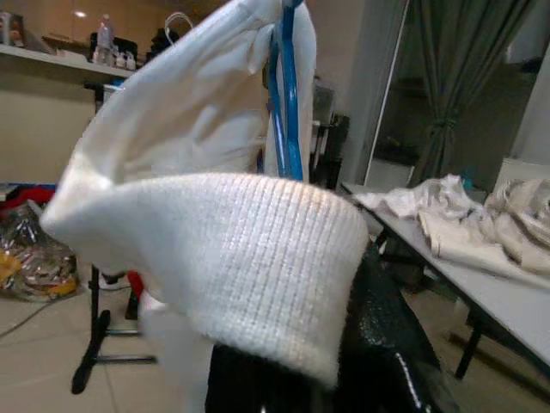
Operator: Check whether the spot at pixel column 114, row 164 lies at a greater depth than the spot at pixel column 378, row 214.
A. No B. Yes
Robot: A
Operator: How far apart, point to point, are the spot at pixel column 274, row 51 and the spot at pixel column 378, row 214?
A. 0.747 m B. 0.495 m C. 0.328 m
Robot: A
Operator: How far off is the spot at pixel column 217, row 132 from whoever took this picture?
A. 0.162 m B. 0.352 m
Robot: A
